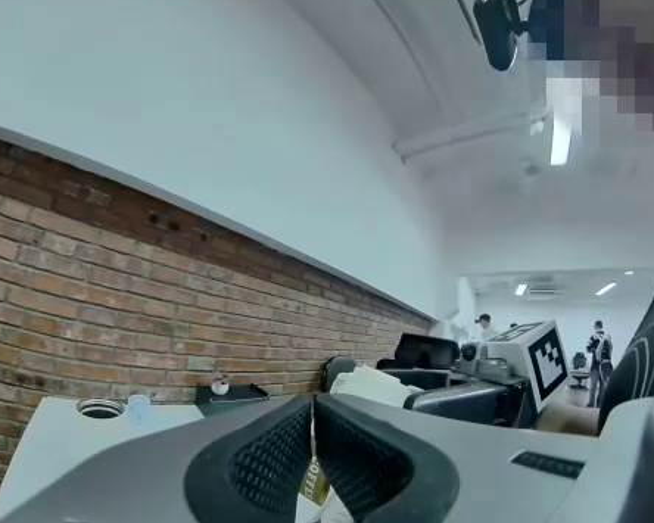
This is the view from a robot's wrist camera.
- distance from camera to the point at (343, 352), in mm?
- Depth: 1338 mm.
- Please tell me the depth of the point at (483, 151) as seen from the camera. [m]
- Roughly 2.065 m.
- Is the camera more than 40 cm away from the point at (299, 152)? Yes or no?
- Yes.
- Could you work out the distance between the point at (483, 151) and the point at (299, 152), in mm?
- ~2221 mm
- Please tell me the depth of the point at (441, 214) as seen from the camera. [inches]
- It's 122.1 in away.
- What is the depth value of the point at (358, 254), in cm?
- Around 128.9 cm.
